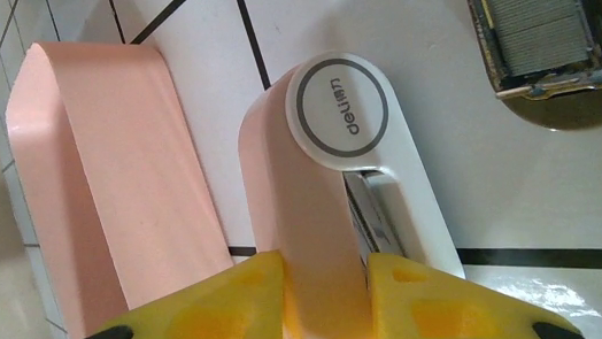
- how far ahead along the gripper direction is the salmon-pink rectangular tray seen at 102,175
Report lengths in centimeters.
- 6 centimeters.
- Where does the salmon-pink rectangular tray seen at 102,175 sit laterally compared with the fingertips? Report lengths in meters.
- 0.08 meters left.
